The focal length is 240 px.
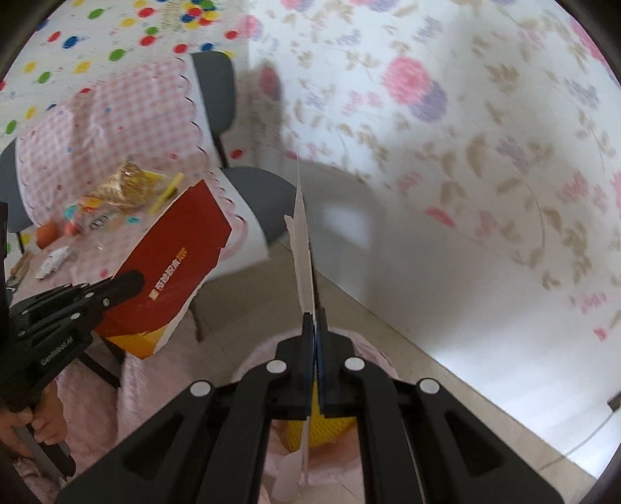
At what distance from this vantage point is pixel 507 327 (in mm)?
394

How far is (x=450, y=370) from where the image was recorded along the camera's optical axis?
23.31 inches

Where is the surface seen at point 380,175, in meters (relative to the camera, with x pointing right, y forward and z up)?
(0.166, 0.517, 0.203)

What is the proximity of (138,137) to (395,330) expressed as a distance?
0.930 metres

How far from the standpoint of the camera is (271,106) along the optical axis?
2.225ft

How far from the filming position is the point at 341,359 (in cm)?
8.6

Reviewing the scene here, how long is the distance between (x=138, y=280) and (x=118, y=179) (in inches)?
12.95

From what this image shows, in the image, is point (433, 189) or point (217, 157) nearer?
point (433, 189)

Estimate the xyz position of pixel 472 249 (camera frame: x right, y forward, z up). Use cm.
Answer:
(33.6, 41.3, 2.5)

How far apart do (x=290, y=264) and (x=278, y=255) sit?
0.261ft

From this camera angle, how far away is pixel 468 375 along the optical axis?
21.28 inches

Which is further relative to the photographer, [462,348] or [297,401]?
[462,348]

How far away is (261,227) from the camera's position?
32.2 centimetres

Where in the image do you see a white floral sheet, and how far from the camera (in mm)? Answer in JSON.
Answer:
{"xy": [446, 128], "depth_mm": 342}

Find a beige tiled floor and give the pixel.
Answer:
(458, 392)

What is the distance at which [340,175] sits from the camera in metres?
0.614

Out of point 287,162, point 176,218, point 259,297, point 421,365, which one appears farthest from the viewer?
point 259,297

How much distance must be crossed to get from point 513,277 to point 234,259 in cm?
51.1

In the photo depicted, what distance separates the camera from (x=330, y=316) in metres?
0.785
